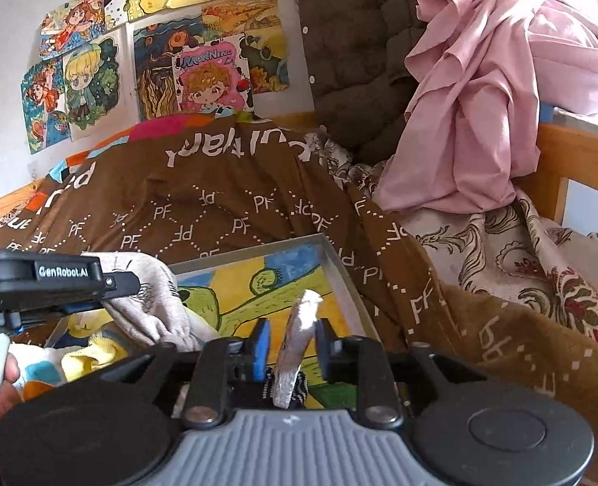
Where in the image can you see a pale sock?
(150,302)

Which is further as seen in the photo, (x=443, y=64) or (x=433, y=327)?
(x=443, y=64)

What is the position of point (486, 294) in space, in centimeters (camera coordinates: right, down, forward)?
(13.6, 3.6, 19.2)

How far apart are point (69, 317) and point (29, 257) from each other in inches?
11.54

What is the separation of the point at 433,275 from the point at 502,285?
64 mm

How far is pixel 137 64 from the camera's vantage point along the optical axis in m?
0.822

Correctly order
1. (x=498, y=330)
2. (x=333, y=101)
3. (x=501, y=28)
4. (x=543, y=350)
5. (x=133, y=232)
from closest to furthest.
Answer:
(x=543, y=350)
(x=498, y=330)
(x=501, y=28)
(x=133, y=232)
(x=333, y=101)

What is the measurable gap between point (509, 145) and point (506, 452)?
1.003ft

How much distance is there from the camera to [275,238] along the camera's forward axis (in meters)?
0.417

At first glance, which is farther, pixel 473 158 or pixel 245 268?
pixel 245 268

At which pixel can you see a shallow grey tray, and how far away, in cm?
(331,253), 34.1 cm

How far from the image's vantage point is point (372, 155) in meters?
0.592

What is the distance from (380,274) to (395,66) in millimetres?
380

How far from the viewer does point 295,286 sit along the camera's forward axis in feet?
1.129

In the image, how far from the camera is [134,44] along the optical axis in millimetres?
789

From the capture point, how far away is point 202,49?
32.82 inches

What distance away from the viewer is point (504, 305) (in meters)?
0.166

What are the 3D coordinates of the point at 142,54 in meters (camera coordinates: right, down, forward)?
(-0.530, -0.651, 0.809)

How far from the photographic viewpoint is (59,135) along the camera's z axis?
863mm
